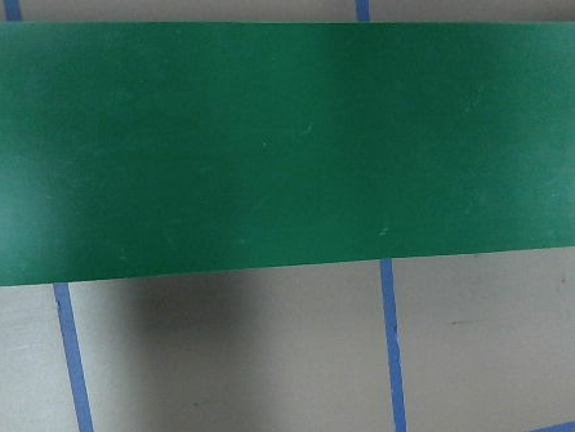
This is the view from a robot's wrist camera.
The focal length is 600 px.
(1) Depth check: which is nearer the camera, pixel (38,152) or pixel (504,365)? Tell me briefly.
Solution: Pixel (38,152) is closer.
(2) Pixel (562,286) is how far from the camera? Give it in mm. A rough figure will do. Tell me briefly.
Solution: 506 millimeters, roughly.
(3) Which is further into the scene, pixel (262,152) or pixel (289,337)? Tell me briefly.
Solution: Pixel (289,337) lies farther out.
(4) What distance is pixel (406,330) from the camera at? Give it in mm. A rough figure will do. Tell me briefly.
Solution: Its depth is about 478 millimeters.
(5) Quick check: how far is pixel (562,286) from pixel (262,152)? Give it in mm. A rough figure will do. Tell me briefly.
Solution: My estimate is 298 millimeters.
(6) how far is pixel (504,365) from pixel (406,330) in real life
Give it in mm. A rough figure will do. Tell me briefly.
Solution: Somewhere around 94 millimeters.
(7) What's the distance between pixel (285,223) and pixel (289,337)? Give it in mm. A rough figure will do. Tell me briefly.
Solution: Roughly 123 millimeters.
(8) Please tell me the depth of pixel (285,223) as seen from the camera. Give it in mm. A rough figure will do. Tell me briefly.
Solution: Somewhere near 371 millimeters.
